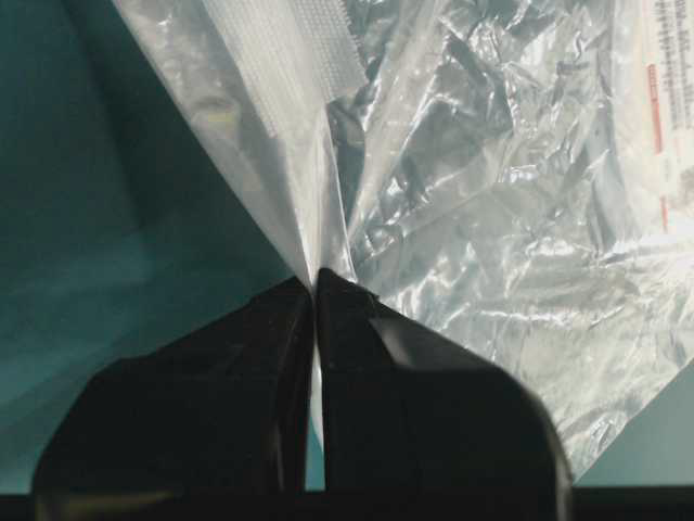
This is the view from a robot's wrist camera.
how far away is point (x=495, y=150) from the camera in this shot 204 millimeters
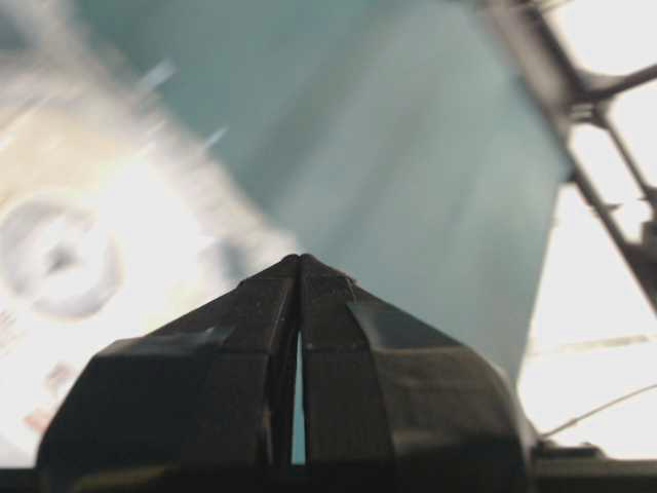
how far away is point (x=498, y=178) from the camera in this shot 608 millimeters
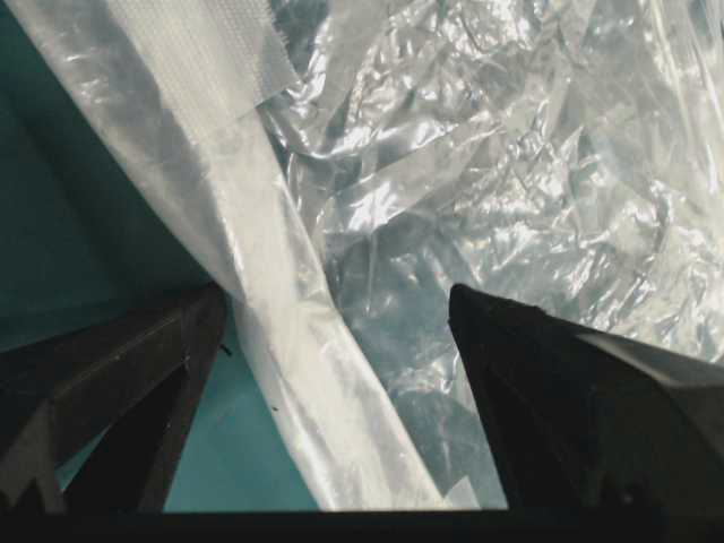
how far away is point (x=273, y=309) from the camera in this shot 163 millimeters
